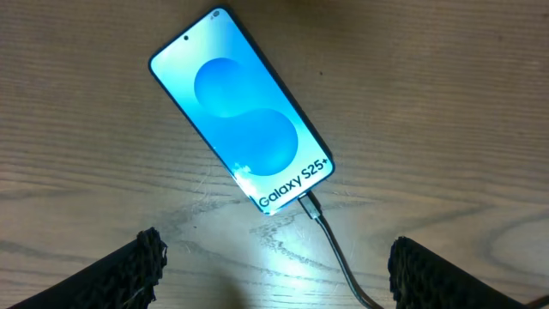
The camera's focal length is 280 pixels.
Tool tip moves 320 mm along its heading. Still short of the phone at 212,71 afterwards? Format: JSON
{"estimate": false}
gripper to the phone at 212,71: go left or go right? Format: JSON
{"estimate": "left"}
